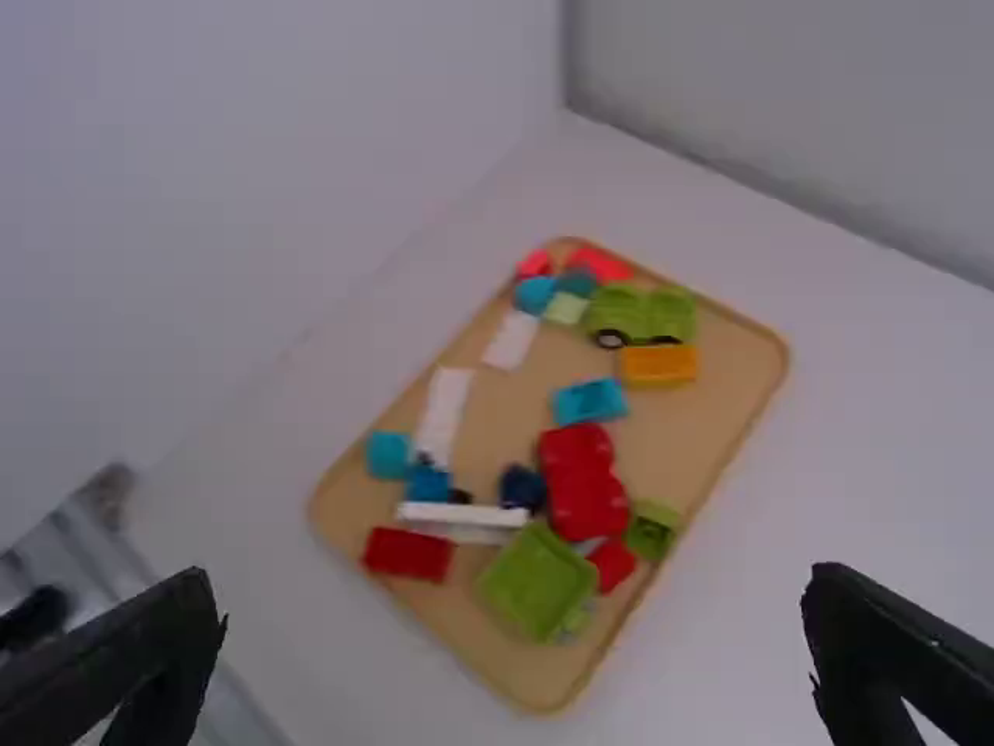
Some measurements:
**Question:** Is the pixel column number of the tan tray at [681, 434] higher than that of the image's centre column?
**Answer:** yes

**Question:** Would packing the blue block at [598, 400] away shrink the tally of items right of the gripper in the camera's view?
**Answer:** yes

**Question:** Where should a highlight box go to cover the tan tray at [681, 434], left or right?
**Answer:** right

